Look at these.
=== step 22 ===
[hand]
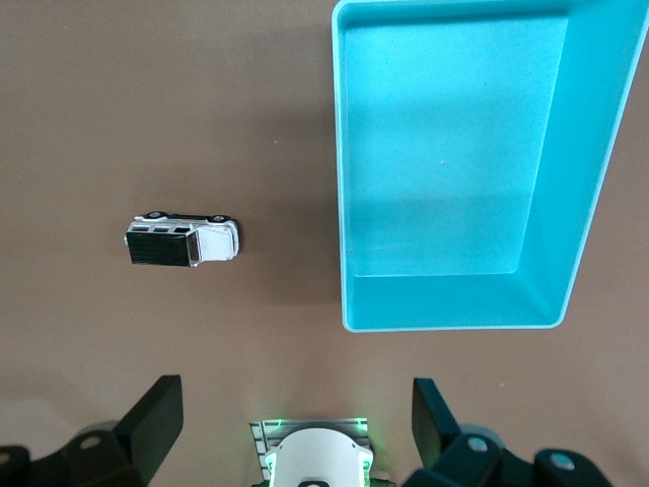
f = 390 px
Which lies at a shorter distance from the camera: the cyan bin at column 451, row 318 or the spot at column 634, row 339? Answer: The cyan bin at column 451, row 318
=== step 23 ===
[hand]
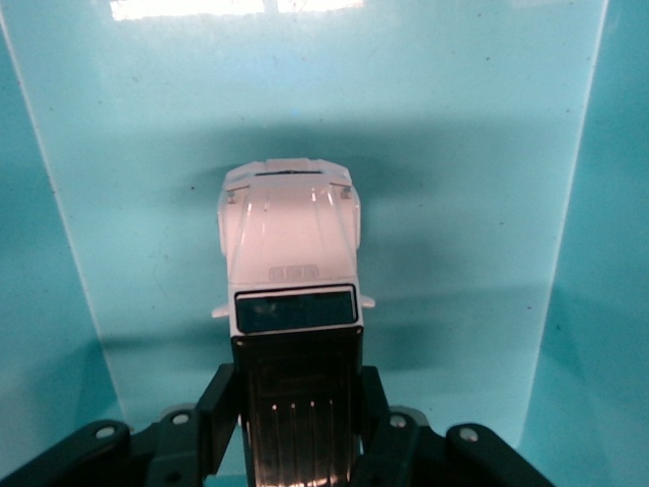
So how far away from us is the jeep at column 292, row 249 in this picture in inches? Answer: About 5.1 in
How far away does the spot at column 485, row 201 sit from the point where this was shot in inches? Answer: About 6.7 in
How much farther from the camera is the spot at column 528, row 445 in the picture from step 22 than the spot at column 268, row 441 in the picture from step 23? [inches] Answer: 20.9 in
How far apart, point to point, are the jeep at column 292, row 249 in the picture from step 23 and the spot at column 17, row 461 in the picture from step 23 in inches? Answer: About 4.9 in
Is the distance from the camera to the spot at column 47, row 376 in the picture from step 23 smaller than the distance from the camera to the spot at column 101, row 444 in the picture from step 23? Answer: No
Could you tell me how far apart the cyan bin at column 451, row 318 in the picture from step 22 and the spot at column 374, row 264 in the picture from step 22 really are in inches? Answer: About 4.7 in
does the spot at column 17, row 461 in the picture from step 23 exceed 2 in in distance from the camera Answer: Yes
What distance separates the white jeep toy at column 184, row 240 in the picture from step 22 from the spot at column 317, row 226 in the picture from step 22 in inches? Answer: About 6.2 in
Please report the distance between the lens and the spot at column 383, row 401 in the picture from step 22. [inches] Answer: About 24.6 in
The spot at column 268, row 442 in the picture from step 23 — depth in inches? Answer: About 5.4 in
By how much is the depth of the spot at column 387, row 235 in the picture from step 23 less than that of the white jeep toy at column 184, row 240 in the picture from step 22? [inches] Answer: 10.8 in
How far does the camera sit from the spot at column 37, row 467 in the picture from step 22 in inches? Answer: About 4.1 in
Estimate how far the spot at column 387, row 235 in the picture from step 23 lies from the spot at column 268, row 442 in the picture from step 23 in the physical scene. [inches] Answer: About 3.7 in
